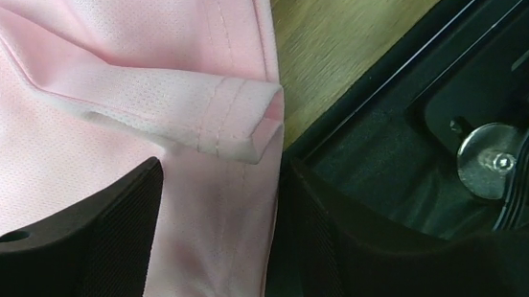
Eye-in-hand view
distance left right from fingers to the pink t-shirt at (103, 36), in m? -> left by 0.046 m
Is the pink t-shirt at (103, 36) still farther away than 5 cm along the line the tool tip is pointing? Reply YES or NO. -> NO
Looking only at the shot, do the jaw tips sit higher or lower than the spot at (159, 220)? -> higher
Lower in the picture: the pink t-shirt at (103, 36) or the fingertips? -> the fingertips
